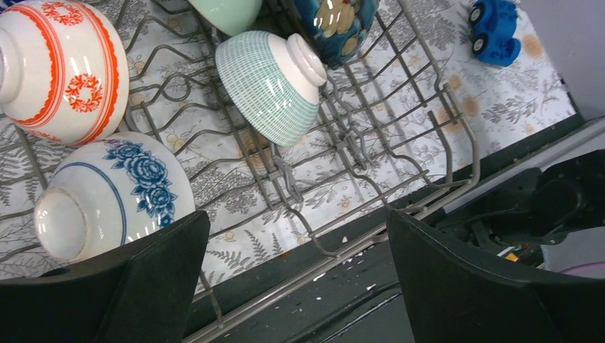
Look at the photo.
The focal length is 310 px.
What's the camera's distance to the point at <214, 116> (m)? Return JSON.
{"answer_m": 0.319}
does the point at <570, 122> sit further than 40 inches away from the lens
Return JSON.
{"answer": false}
